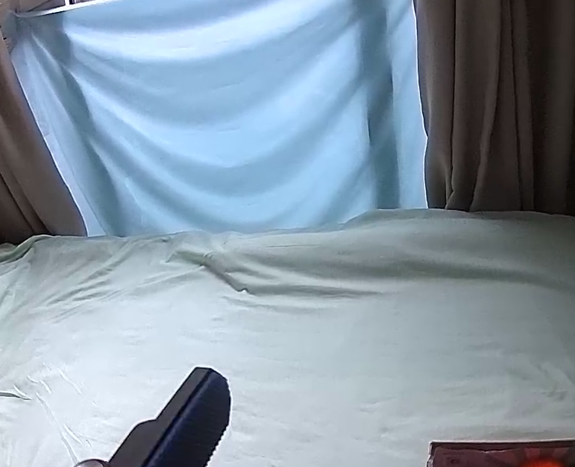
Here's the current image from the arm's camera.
Q1. ok so point (x=204, y=162) and point (x=562, y=211), which one is further away from the camera in this shot
A1. Point (x=204, y=162), I'd say.

Q2. Camera distance of point (x=377, y=446) (cm)? No need to be exact.
A2. Maybe 57 cm.

Q3. Which lies at a shorter distance from the camera: point (x=299, y=296) or point (x=28, y=230)?
A3. Looks like point (x=299, y=296).

Q4. Say the depth of point (x=240, y=32). Report lengths in cm. No need to be exact.
A4. Around 105 cm.

